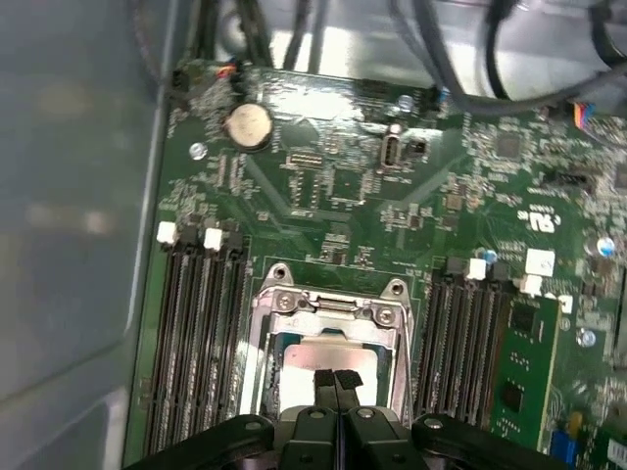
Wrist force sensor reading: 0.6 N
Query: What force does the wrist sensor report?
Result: The wrist sensor reports a force of 0.6 N.
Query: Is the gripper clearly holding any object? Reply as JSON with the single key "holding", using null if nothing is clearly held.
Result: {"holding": null}
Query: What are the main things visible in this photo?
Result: A green circuit board with a processor socket, memory slots, a round coin battery, some cables, a metal case and a black gripper are in view.
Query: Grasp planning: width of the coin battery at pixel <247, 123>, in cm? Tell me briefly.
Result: About 2.0 centimetres across.
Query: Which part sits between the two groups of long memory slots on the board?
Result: The processor socket with its silvery metal frame is between the two groups of memory slots.
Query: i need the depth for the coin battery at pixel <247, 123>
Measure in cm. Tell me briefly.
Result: Somewhere near 17.9 centimetres.
